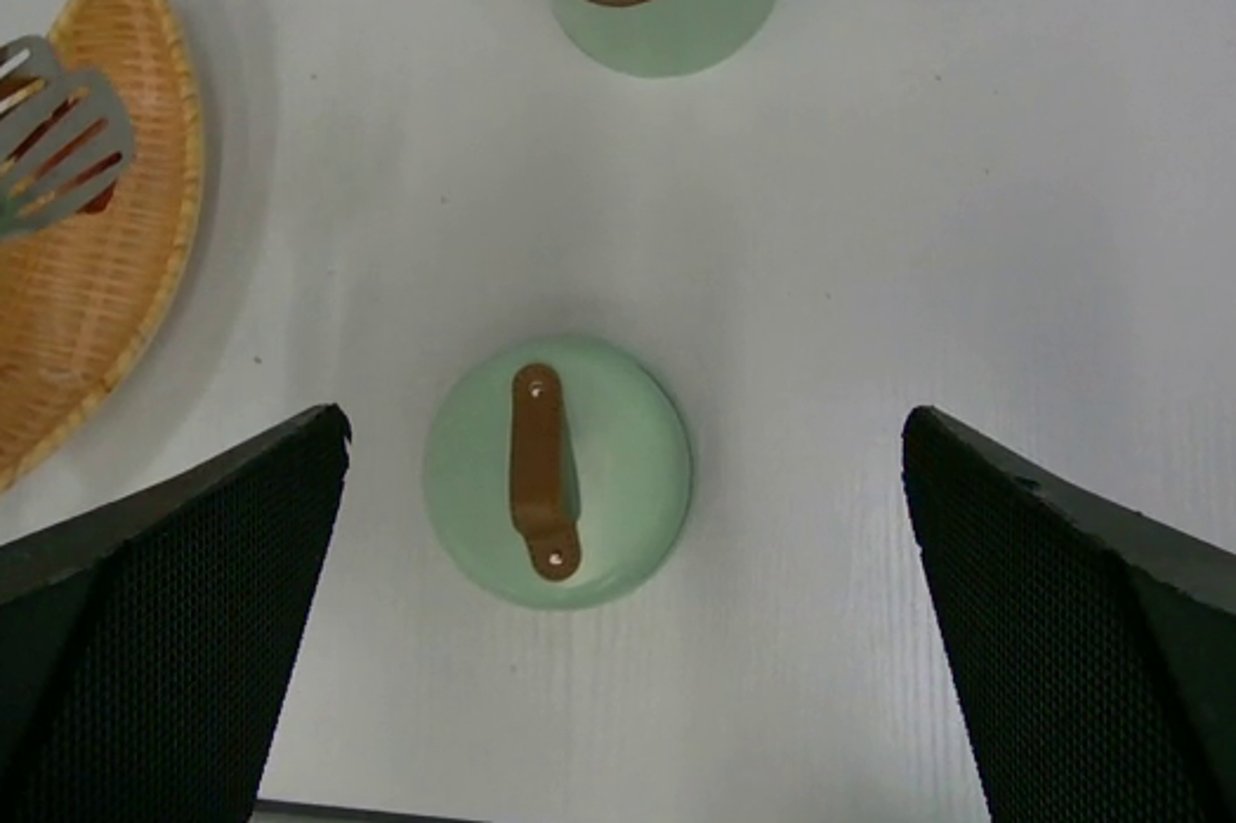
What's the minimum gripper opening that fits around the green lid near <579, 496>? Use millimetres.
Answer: 105 millimetres
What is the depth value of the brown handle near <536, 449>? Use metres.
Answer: 0.345 metres
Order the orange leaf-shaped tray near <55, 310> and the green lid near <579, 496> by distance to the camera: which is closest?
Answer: the green lid
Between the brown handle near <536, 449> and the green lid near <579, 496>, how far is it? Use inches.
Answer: 1.0 inches
